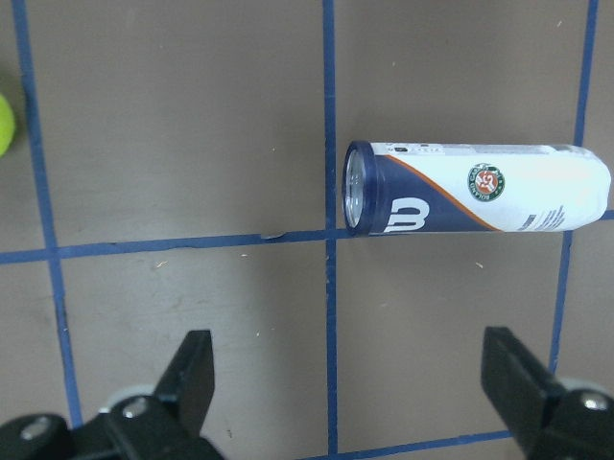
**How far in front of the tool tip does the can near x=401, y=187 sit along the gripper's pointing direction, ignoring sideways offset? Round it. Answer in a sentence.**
To be level with the can near x=401, y=187, the gripper must still advance 18 centimeters.

